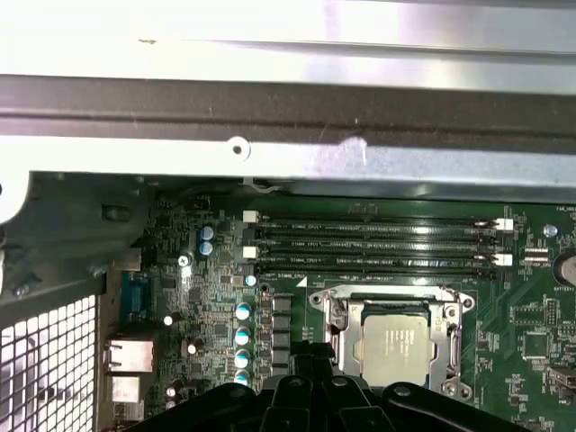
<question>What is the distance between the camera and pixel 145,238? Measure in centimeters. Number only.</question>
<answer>21.4</answer>
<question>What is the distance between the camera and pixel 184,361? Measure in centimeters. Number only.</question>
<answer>21.7</answer>
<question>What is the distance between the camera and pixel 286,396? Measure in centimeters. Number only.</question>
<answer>10.1</answer>
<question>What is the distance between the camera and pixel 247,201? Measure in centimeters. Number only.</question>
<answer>21.9</answer>
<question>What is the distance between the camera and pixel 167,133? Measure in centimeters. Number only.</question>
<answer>7.0</answer>
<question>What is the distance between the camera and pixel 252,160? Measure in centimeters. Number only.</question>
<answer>7.0</answer>
